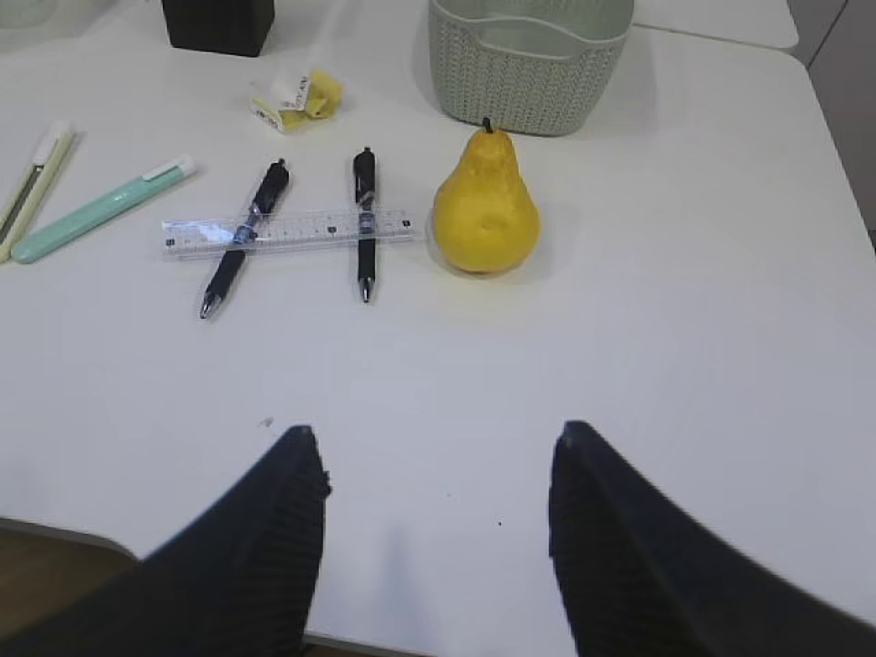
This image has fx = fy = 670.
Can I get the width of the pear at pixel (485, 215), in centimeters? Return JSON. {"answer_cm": 6.1}
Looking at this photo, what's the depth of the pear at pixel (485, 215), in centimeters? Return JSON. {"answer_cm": 40.3}
